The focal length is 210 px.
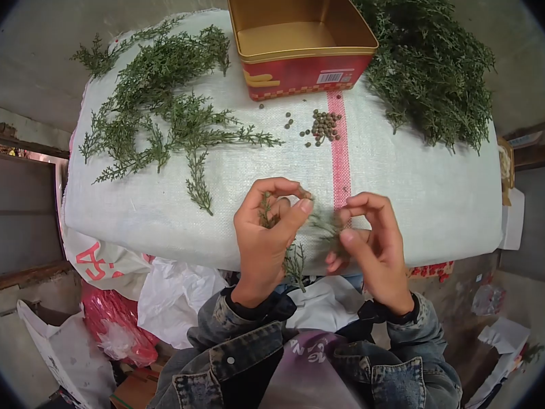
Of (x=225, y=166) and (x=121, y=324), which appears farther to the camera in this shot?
(x=121, y=324)

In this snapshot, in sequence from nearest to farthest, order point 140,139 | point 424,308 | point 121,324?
point 424,308, point 140,139, point 121,324

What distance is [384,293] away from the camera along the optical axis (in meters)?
0.203

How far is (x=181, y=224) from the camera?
1.014 ft

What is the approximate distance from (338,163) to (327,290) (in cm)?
24.6

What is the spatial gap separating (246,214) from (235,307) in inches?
5.27

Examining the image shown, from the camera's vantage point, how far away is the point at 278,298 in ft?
0.909

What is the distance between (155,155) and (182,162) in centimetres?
4.8

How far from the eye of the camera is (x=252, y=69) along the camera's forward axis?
0.732 ft

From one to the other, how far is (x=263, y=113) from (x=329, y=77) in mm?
120

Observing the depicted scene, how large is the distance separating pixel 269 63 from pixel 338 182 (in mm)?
198

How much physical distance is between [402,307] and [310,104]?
333mm

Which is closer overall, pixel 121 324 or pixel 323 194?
pixel 323 194

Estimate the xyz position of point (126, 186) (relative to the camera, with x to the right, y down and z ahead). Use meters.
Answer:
(-0.262, -0.030, 0.308)

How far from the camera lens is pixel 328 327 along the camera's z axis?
37.3cm

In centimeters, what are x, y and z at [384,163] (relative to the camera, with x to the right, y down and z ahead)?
(18.6, -6.7, 30.7)

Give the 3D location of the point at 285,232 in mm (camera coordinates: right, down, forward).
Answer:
(13, 29, 210)

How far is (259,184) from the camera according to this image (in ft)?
0.779

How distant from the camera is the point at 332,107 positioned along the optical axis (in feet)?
1.018

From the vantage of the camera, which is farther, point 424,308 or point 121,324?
point 121,324

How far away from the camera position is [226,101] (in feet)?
1.010

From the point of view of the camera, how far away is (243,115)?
0.311m

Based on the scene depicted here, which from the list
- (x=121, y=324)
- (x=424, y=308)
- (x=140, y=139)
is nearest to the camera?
(x=424, y=308)
